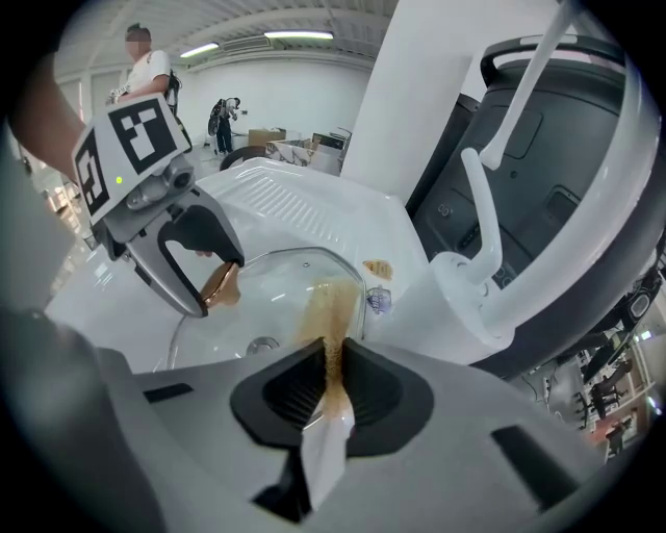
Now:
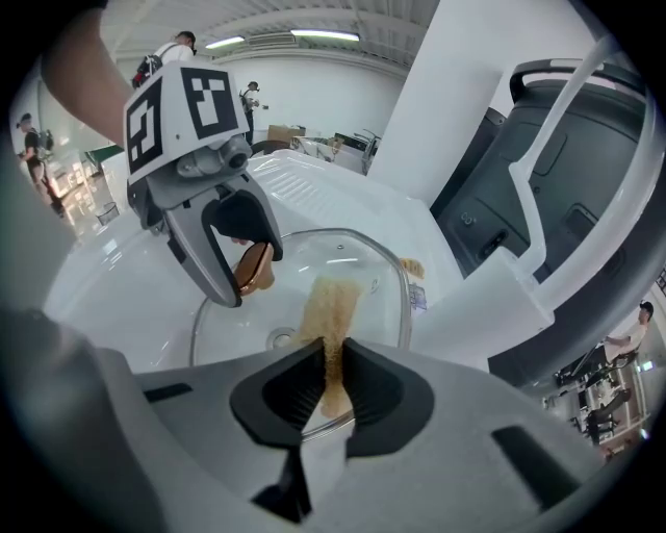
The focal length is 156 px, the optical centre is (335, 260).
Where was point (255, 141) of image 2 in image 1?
[235, 147]
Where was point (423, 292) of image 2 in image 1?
[388, 294]
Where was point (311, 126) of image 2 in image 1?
[291, 128]
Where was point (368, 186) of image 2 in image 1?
[342, 187]
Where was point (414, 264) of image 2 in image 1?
[382, 266]
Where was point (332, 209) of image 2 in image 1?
[303, 215]
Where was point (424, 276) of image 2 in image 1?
[391, 277]
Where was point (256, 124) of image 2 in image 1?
[235, 130]
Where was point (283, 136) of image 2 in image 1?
[262, 141]
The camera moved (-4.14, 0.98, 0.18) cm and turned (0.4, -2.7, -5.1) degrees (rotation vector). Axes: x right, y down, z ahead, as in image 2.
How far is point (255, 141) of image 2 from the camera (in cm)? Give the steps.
In image 1: (235, 147)
Lens distortion: too large to triangulate
Depth by eye ≈ 310.8 cm
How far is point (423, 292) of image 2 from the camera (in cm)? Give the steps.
In image 1: (388, 294)
Lens distortion: too large to triangulate
Depth by eye ≈ 19.0 cm
